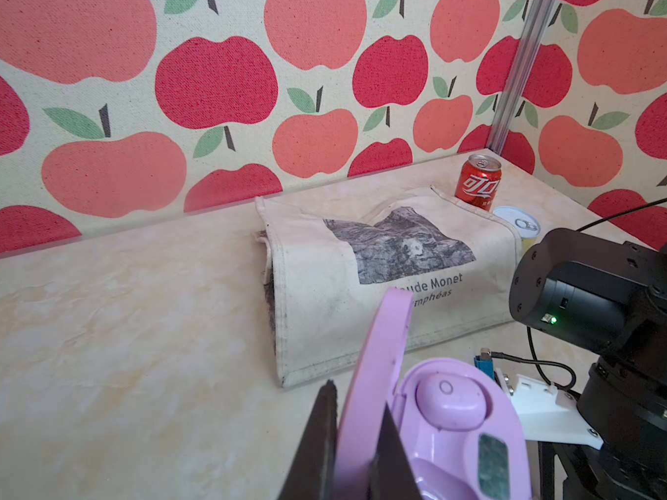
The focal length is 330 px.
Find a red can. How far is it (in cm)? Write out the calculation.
Pixel: (479, 178)
Edges: (460, 173), (497, 186)
Apparent size = sqrt((497 - 460)^2 + (186 - 173)^2) = 39 px
Actual size ≈ 6.3 cm
Depth = focal length * actual size / apparent size = 330 * 6.3 / 39 = 53.3 cm
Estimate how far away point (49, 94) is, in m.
0.436
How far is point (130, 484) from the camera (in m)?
0.284
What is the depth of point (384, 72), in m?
0.673
